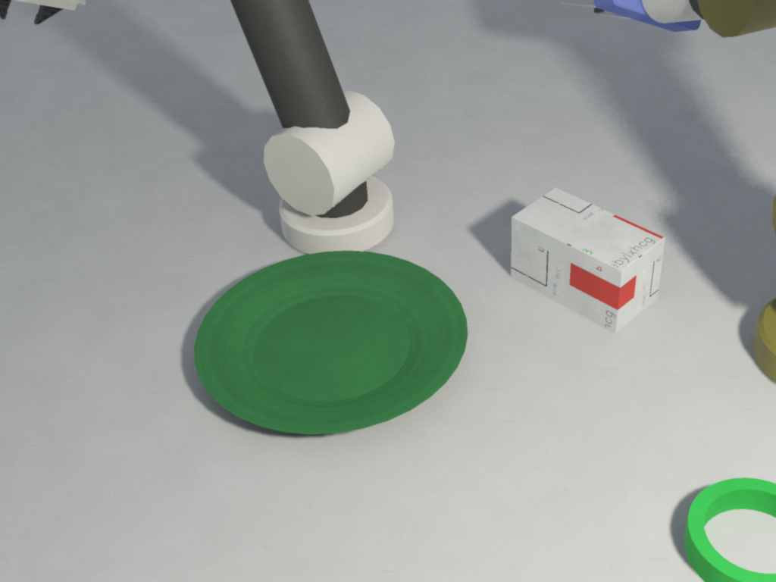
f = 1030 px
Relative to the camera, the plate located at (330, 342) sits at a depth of 97.5 centimeters.
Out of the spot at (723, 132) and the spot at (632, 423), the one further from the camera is the spot at (723, 132).
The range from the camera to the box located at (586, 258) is 94.2 centimeters.
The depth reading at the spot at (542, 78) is 135.8 centimeters.
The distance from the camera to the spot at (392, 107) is 132.4 centimeters.
